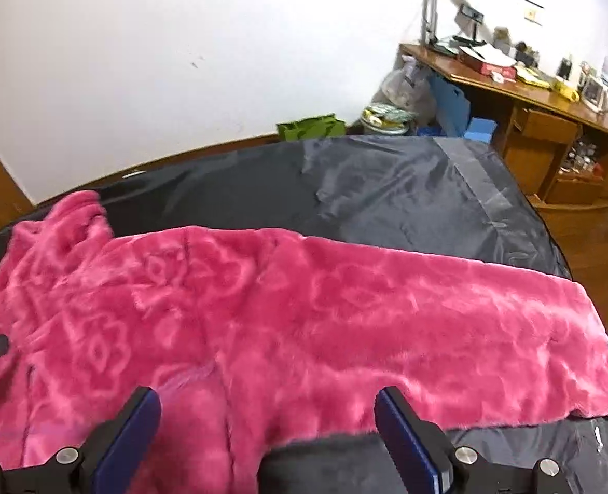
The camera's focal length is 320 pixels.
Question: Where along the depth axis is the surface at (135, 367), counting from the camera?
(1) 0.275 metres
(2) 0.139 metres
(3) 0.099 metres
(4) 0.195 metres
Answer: (4) 0.195 metres

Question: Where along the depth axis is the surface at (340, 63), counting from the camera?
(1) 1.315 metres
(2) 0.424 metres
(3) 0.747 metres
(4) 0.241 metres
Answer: (1) 1.315 metres

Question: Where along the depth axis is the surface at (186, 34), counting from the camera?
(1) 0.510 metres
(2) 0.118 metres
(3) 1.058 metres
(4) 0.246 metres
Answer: (3) 1.058 metres

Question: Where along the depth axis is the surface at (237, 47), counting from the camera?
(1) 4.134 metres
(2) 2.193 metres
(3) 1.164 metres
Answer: (3) 1.164 metres

